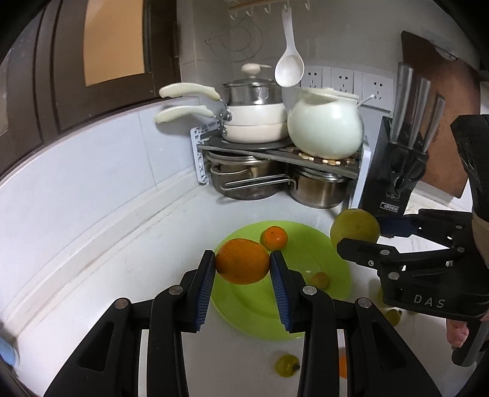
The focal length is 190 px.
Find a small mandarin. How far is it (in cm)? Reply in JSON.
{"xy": [274, 237], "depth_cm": 29.9}
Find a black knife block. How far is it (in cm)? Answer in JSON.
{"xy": [394, 171], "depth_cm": 24.3}
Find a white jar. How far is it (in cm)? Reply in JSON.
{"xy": [325, 125], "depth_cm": 26.7}
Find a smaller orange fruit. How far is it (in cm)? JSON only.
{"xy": [319, 279], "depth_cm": 23.5}
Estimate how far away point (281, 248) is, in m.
0.30
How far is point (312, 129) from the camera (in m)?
0.28
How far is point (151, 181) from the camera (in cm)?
40.9
